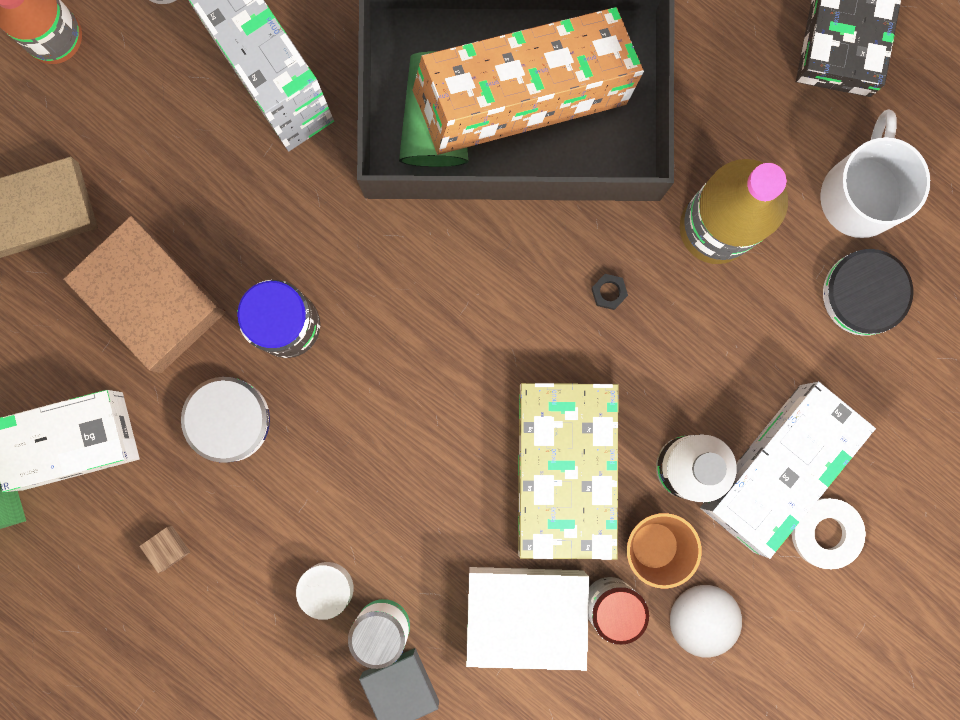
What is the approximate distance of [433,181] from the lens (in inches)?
63.66

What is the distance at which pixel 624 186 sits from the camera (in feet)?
5.378

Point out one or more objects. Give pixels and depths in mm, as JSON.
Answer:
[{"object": "bottle", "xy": [734, 210], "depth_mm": 1509}, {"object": "nut", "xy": [620, 287], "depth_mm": 1712}]

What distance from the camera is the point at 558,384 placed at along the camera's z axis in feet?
5.425

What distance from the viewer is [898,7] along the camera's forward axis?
1.682 meters

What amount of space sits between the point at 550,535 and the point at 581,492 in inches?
2.01

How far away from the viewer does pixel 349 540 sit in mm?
1715

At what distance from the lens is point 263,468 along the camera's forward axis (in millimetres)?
1718

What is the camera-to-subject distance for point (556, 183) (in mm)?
1624

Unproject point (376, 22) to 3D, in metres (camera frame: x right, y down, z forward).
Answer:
(-0.106, -0.344, 1.739)

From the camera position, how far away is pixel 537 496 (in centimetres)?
164.8

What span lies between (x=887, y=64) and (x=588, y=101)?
0.298 metres

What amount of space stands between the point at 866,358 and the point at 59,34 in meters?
0.865

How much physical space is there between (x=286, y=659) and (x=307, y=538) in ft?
0.402

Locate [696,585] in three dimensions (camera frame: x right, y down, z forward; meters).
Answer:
(0.218, 0.227, 1.714)
